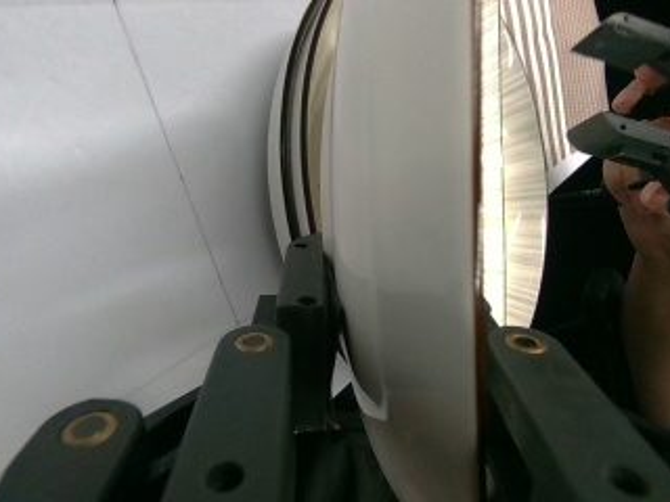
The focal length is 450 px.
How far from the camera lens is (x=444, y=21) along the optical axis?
6.1cm

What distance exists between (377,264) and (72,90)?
0.101 meters

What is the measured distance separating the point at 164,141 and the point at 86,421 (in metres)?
0.098

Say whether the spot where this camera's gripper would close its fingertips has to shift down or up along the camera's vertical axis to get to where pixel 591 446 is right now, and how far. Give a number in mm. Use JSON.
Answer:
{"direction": "down", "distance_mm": 16}

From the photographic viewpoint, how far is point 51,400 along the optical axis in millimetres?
111

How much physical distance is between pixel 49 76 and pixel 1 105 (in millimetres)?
14

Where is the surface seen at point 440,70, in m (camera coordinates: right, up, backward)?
(0.014, 0.025, -0.062)

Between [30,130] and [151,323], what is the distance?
0.197 feet

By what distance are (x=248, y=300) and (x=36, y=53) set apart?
9.3 cm

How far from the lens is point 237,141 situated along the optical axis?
0.511 ft

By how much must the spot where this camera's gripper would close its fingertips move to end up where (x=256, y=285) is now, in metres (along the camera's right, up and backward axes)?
(-0.034, -0.006, -0.047)

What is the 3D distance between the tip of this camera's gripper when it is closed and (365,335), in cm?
3.8

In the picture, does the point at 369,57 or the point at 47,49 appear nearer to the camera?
the point at 369,57

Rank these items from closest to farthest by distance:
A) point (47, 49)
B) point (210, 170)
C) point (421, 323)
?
point (421, 323)
point (47, 49)
point (210, 170)

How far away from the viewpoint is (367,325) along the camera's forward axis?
0.246 ft

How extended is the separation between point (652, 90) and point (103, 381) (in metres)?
0.301

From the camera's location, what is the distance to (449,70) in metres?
0.062

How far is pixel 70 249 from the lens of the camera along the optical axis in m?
0.116

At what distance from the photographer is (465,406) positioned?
0.068m

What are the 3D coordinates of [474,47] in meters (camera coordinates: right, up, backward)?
(0.019, 0.027, -0.061)

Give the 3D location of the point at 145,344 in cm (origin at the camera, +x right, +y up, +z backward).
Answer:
(-5.5, -2.7, -12.9)

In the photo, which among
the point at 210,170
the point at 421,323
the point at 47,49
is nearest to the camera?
the point at 421,323

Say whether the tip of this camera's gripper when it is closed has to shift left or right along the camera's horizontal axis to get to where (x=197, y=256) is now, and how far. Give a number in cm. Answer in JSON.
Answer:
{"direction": "left", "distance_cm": 5.0}

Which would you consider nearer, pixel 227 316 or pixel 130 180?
pixel 130 180

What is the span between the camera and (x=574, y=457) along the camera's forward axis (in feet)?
0.172

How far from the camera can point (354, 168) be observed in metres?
0.074

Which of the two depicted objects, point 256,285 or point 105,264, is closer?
point 105,264
